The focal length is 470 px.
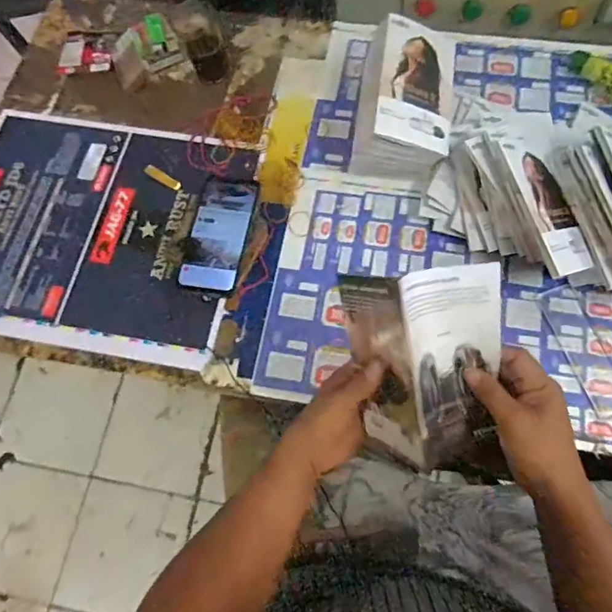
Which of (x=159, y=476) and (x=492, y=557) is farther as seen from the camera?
(x=159, y=476)

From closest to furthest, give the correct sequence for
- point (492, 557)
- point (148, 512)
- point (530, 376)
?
point (530, 376) < point (492, 557) < point (148, 512)

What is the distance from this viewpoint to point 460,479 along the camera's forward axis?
1.781ft

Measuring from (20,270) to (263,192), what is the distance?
345 millimetres

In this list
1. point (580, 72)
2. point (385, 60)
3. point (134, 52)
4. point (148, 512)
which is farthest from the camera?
point (148, 512)

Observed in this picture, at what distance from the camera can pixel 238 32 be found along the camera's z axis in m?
0.760

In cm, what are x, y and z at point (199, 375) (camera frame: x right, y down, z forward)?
(-13.0, 8.6, 59.7)

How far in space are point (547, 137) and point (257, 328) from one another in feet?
1.494

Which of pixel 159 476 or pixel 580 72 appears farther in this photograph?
pixel 159 476

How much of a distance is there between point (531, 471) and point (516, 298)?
256 mm

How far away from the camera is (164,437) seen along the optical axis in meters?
1.341

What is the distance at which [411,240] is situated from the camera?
61.4 centimetres

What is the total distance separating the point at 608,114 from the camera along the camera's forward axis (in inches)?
24.51

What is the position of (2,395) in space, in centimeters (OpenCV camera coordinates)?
(-83.8, 24.8, 138.1)

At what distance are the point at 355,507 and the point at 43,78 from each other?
2.554 feet

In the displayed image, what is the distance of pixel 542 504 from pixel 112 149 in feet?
2.332

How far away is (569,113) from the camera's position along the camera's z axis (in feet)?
2.091

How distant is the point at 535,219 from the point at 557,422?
0.804 ft

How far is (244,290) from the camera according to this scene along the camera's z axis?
1.992ft

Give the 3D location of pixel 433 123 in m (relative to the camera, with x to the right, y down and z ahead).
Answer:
(0.161, -0.228, 0.563)

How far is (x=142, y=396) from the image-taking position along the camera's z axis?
4.438 ft

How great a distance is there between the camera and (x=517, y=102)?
2.174 feet

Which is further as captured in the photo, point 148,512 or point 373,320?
point 148,512
